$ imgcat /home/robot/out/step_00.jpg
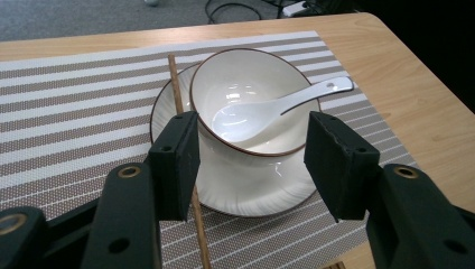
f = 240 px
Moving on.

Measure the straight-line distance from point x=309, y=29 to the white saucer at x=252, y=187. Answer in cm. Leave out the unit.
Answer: 30
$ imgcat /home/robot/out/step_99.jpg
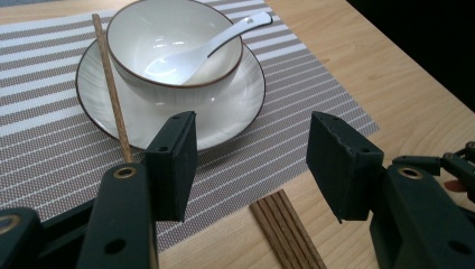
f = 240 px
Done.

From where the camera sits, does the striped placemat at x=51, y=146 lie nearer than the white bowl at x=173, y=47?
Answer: Yes
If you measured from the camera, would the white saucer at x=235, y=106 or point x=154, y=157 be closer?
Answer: point x=154, y=157
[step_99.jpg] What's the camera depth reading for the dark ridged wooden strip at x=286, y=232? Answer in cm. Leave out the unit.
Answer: 21
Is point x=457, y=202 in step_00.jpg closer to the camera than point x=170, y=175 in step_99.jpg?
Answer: No
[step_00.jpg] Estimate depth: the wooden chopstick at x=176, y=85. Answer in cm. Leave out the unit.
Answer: 24
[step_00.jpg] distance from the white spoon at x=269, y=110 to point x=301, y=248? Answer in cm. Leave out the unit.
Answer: 13
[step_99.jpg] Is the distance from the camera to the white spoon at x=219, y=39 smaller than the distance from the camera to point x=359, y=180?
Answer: No
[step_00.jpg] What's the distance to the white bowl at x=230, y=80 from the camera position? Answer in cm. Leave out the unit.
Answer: 24
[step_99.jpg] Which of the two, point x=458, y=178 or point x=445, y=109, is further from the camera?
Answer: point x=445, y=109
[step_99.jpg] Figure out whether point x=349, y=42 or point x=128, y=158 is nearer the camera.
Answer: point x=128, y=158
